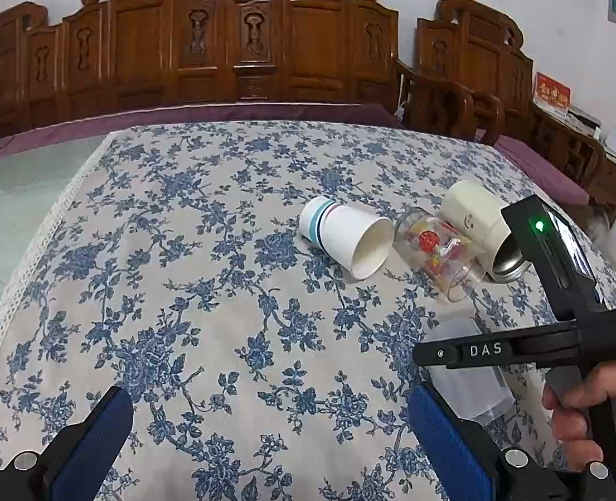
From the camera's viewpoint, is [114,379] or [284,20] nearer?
[114,379]

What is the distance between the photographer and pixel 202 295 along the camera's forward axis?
31.5 cm

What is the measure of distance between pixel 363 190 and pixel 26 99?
5.016 feet

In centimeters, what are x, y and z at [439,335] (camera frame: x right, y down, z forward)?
(12.7, 7.8, 30.5)

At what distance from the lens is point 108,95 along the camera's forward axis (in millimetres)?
1135

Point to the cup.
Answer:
(467, 380)

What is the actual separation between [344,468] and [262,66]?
4.479 feet

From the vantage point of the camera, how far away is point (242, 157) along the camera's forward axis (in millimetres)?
567

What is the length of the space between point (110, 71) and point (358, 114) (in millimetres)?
1010

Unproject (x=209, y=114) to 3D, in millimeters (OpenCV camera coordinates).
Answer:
(-332, -486, 1103)

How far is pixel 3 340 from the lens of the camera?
0.233m

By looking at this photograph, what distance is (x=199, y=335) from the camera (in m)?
0.280

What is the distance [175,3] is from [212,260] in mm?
1284

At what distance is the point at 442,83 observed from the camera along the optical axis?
3.091 feet

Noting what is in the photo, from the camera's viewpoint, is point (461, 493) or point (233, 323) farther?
point (233, 323)

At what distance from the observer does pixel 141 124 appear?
1023mm

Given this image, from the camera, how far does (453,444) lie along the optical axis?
80 mm

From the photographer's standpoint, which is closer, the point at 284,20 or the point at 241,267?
the point at 241,267
